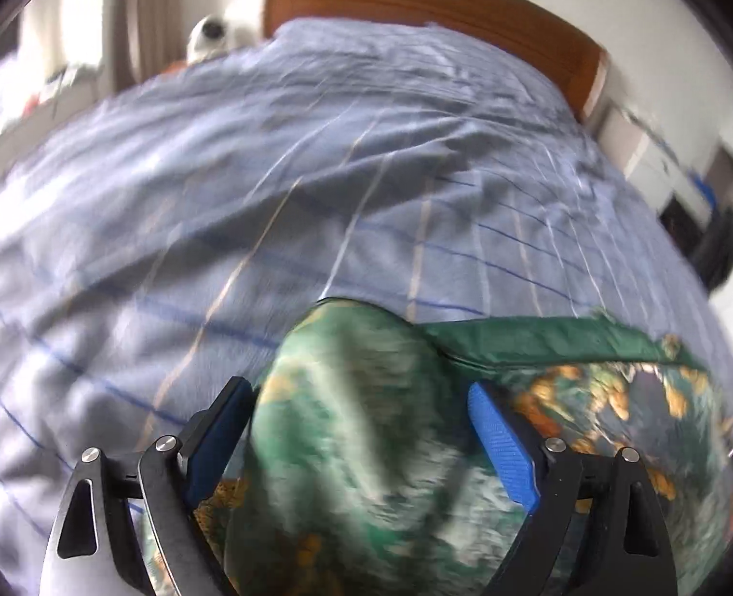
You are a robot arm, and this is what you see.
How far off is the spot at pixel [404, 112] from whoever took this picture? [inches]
16.0 inches
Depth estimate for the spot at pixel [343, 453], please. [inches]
3.5 inches
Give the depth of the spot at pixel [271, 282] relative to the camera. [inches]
6.3 inches
